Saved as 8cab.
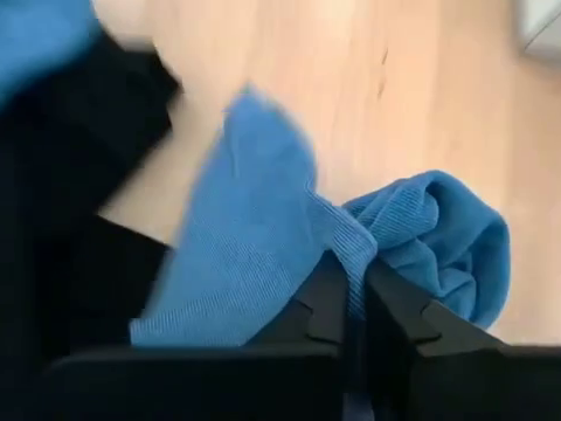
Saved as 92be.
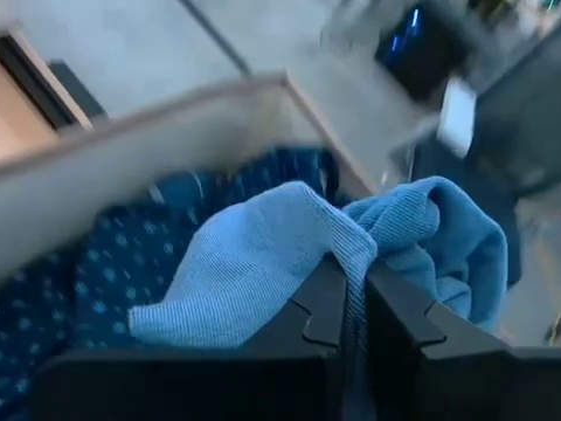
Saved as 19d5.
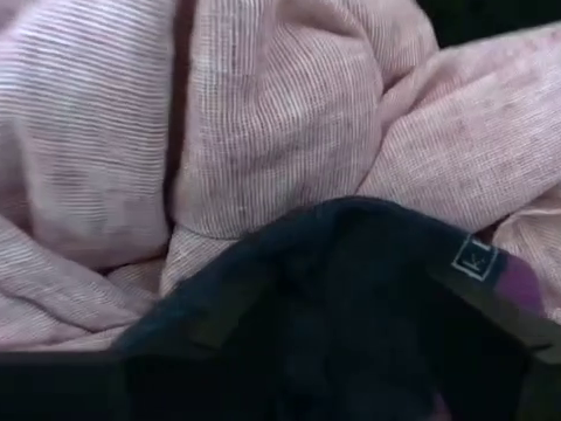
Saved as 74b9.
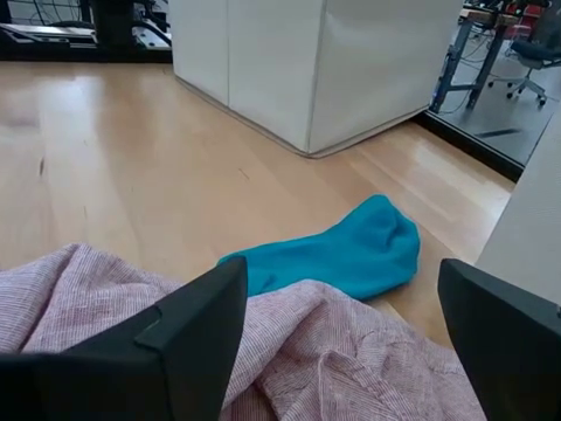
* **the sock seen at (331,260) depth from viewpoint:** 0.29 m
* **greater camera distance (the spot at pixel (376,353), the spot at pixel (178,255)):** The spot at pixel (178,255)
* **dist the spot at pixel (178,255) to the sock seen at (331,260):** 0.12 m
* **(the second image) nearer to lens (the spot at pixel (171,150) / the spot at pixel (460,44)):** The spot at pixel (171,150)
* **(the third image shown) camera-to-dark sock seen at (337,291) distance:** 0.10 m
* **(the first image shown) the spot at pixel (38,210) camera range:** 0.15 m
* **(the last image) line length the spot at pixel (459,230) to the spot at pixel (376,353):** 0.22 m
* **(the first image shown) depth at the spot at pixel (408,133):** 0.19 m
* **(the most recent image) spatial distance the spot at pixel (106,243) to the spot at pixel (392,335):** 0.22 m
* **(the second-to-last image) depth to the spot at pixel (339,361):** 0.10 m
